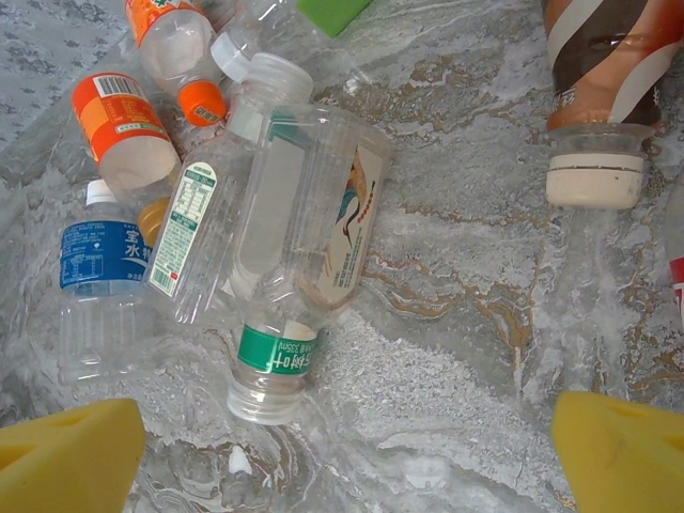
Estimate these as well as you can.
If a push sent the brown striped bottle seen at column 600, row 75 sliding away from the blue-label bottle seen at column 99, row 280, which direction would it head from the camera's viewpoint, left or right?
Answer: Right
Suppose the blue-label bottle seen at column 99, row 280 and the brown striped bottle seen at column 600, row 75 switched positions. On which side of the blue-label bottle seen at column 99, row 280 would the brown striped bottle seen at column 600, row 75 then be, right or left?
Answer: Left
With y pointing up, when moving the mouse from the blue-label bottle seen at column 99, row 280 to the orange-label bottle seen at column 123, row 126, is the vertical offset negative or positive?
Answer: Positive
